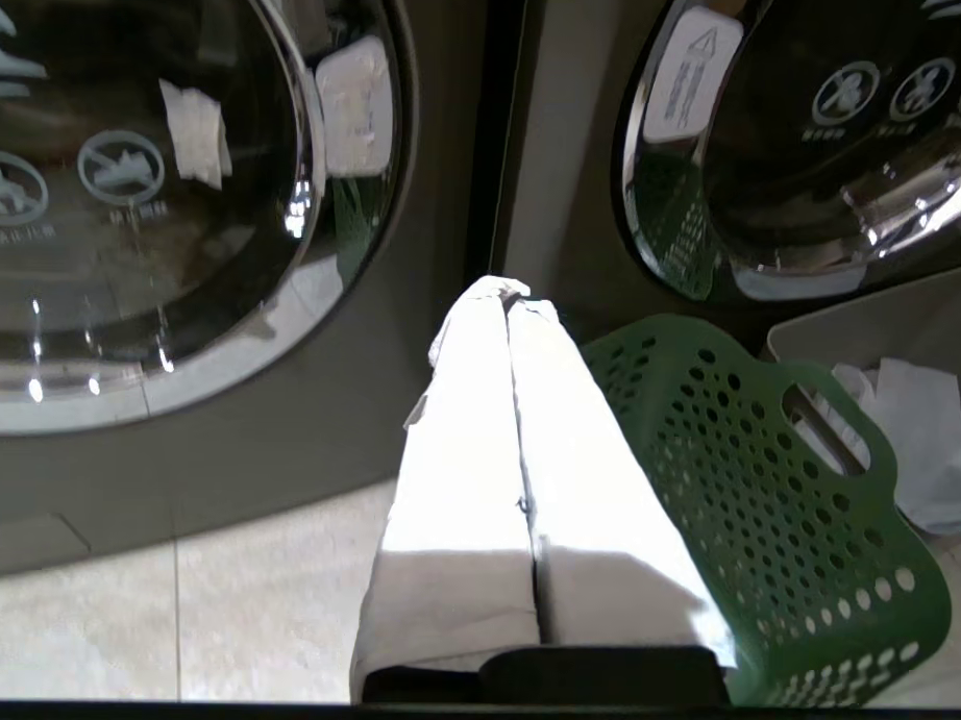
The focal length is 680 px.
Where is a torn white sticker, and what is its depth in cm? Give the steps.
Location: (708, 33)
Edges: (665, 141), (715, 12)
Span in pixels = sqrt((715 - 665)**2 + (141 - 12)**2) = 138 px
True span ~ 9.3 cm
Depth = focal length * true span / span in pixels = 680 * 9.3 / 138 = 45.8 cm
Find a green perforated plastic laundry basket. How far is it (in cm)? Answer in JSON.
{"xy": [814, 562], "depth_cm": 66.4}
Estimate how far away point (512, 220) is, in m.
0.59
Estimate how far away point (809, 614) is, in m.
0.68
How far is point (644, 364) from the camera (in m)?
0.75
